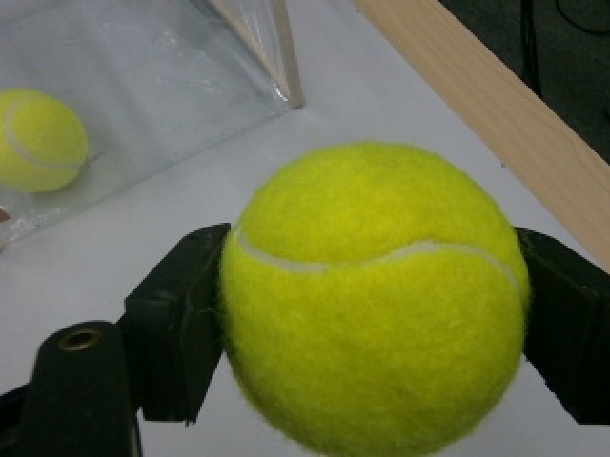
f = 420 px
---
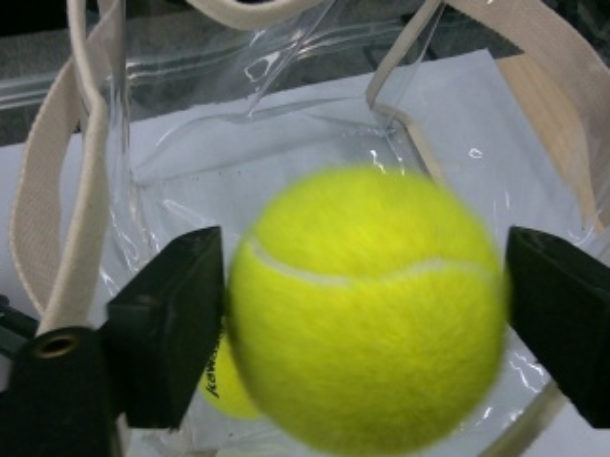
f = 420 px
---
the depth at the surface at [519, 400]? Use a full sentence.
The distance from the camera to the surface at [519, 400] comes out to 281 millimetres.
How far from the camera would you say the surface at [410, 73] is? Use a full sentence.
Measured from the camera, the surface at [410, 73] is 388 millimetres away.
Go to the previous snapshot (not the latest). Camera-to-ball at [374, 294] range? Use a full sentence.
The distance from the camera to the ball at [374, 294] comes out to 66 millimetres.
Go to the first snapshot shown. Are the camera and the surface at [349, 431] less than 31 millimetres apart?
No
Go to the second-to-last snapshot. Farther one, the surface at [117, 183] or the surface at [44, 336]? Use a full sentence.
Between the surface at [117, 183] and the surface at [44, 336], the greater distance from the camera belongs to the surface at [117, 183].
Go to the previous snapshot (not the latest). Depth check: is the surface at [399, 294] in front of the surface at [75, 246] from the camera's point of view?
Yes
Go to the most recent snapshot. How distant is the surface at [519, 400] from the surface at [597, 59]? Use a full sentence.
The actual distance between the surface at [597, 59] and the surface at [519, 400] is close to 222 millimetres.
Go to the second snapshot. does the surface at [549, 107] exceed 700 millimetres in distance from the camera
No
